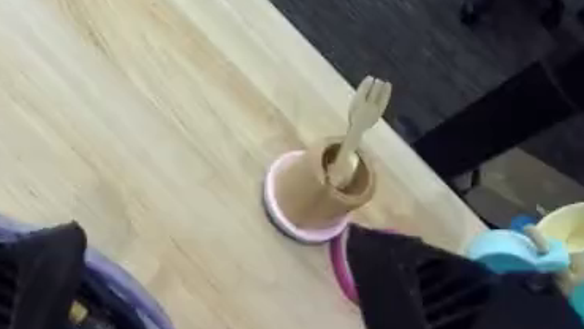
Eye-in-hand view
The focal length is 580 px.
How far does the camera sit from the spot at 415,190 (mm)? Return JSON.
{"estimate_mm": 560}
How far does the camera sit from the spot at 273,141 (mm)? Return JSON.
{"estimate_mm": 507}
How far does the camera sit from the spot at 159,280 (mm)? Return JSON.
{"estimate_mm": 409}
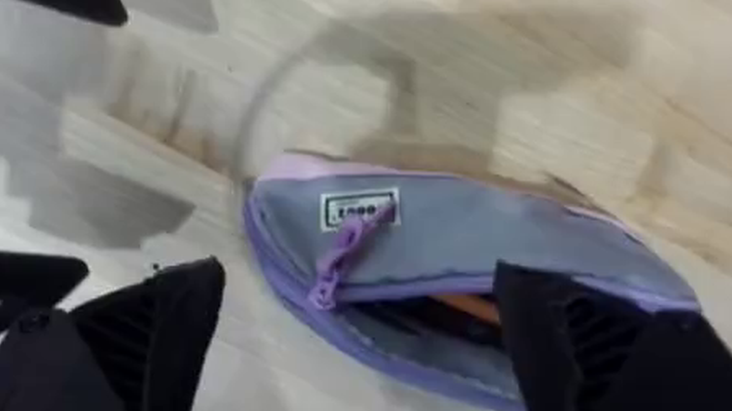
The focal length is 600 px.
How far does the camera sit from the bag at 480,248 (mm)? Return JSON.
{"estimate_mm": 263}
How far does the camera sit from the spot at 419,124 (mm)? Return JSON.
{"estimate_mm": 336}
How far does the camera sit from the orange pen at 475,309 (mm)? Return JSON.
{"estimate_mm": 288}
